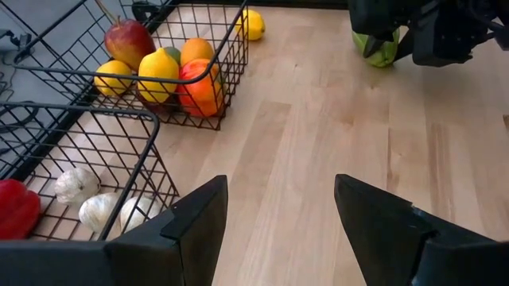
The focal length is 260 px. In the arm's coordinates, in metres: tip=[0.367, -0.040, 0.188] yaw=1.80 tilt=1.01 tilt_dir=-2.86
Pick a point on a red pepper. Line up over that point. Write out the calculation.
Red pepper: pixel (20, 201)
Where the gripper would land: (280, 279)
Error right in the picture ≈ -0.302 m
Error up in the picture ≈ 0.079 m
Picture right, in the arm's axes = (cos(yaw), sin(yaw)) = (cos(1.80), sin(1.80)) = (-0.227, 0.974)
Picture up, in the arm's axes = (-sin(yaw), cos(yaw)) = (-0.974, -0.227)
Move = error right · picture right + error up · picture up = -0.302 · (-0.227, 0.974) + 0.079 · (-0.974, -0.227) = (-0.008, -0.312) m
Goal = tip + move = (0.367, -0.040) + (-0.008, -0.312) = (0.359, -0.352) m
Distance to move = √((-0.008)² + (-0.312)²) = 0.312 m
Lined up before moving (within 0.02 m)? 0.312 ≥ 0.02, so no
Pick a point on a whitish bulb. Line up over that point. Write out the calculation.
Whitish bulb: pixel (96, 209)
Where the gripper would land: (280, 279)
Error right in the picture ≈ -0.200 m
Error up in the picture ≈ 0.064 m
Picture right, in the arm's axes = (cos(yaw), sin(yaw)) = (cos(1.80), sin(1.80)) = (-0.227, 0.974)
Picture up, in the arm's axes = (-sin(yaw), cos(yaw)) = (-0.974, -0.227)
Move = error right · picture right + error up · picture up = -0.200 · (-0.227, 0.974) + 0.064 · (-0.974, -0.227) = (-0.017, -0.209) m
Goal = tip + move = (0.367, -0.040) + (-0.017, -0.209) = (0.350, -0.249) m
Distance to move = √((-0.017)² + (-0.209)²) = 0.210 m
Lined up before moving (within 0.02 m)? 0.210 ≥ 0.02, so no
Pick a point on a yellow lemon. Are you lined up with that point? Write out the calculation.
Yellow lemon: pixel (112, 86)
Where the gripper would land: (280, 279)
Error right in the picture ≈ -0.240 m
Error up in the picture ≈ 0.254 m
Picture right, in the arm's axes = (cos(yaw), sin(yaw)) = (cos(1.80), sin(1.80)) = (-0.227, 0.974)
Picture up, in the arm's axes = (-sin(yaw), cos(yaw)) = (-0.974, -0.227)
Move = error right · picture right + error up · picture up = -0.240 · (-0.227, 0.974) + 0.254 · (-0.974, -0.227) = (-0.193, -0.291) m
Goal = tip + move = (0.367, -0.040) + (-0.193, -0.291) = (0.174, -0.331) m
Distance to move = √((-0.193)² + (-0.291)²) = 0.349 m
Lined up (within 0.02 m)? 0.349 ≥ 0.02, so no
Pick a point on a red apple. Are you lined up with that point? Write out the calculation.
Red apple: pixel (128, 39)
Where the gripper would land: (280, 279)
Error right in the picture ≈ -0.235 m
Error up in the picture ≈ 0.348 m
Picture right, in the arm's axes = (cos(yaw), sin(yaw)) = (cos(1.80), sin(1.80)) = (-0.227, 0.974)
Picture up, in the arm's axes = (-sin(yaw), cos(yaw)) = (-0.974, -0.227)
Move = error right · picture right + error up · picture up = -0.235 · (-0.227, 0.974) + 0.348 · (-0.974, -0.227) = (-0.286, -0.308) m
Goal = tip + move = (0.367, -0.040) + (-0.286, -0.308) = (0.081, -0.348) m
Distance to move = √((-0.286)² + (-0.308)²) = 0.420 m
Lined up (within 0.02 m)? 0.420 ≥ 0.02, so no
